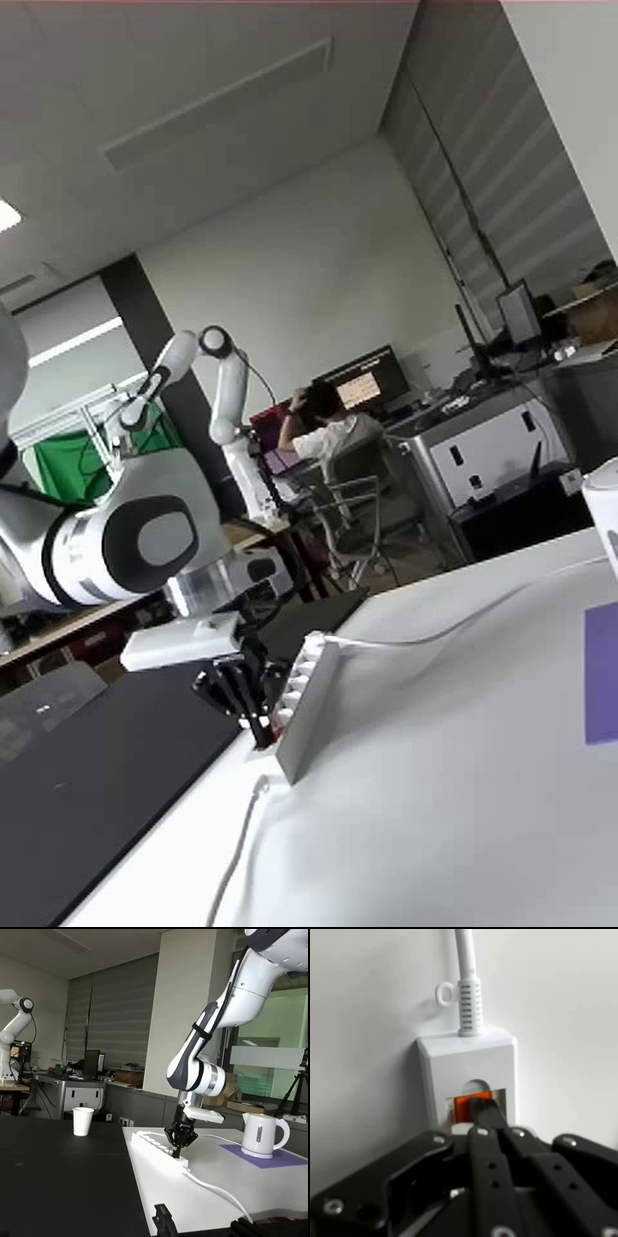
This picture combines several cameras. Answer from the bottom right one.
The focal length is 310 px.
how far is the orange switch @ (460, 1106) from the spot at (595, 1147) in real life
Roughly 6.7 cm
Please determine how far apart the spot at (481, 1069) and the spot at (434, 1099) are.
Roughly 2.9 cm
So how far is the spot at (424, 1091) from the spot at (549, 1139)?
Roughly 10.3 cm
